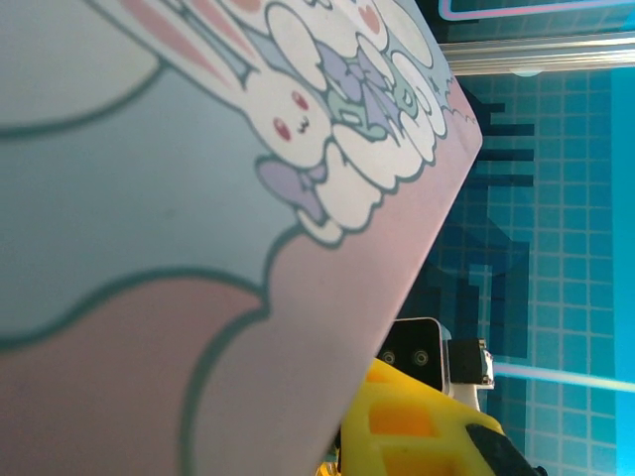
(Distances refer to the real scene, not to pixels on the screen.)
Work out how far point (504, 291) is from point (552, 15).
About 42.0 centimetres
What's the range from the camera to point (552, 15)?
About 57.1 centimetres
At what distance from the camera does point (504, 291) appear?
About 59.4 centimetres
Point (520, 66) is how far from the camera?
About 63.7 centimetres
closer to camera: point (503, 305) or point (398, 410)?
Point (398, 410)
